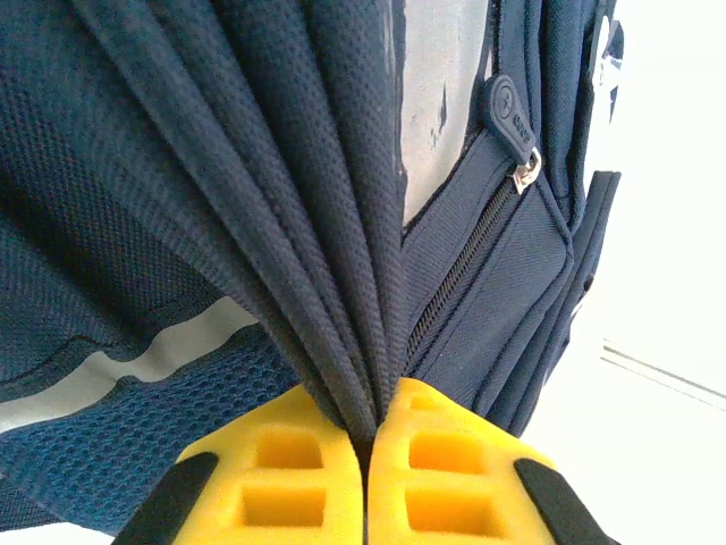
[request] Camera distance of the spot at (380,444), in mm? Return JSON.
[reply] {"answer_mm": 67}
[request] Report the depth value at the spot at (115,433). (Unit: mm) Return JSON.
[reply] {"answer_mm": 107}
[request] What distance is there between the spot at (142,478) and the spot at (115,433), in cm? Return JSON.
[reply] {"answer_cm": 1.3}
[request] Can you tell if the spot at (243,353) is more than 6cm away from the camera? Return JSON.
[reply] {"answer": true}
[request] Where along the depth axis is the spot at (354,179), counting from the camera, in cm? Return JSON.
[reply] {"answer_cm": 6.7}
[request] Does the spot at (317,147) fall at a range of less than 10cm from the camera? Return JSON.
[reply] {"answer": true}
